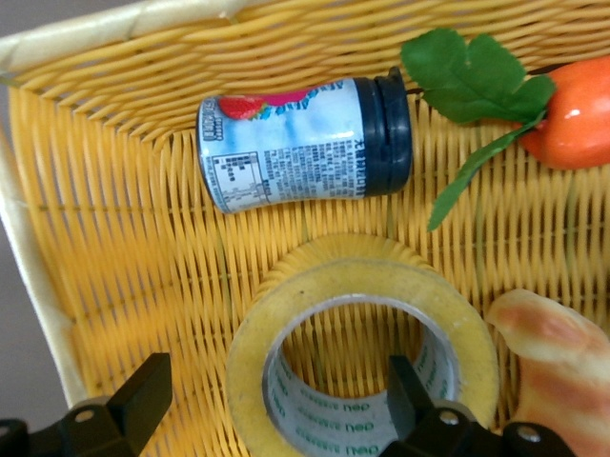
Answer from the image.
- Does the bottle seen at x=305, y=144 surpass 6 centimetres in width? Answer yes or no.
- no
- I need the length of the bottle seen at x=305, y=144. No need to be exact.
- roughly 8 centimetres
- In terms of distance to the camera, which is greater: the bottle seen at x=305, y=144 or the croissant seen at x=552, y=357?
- the croissant
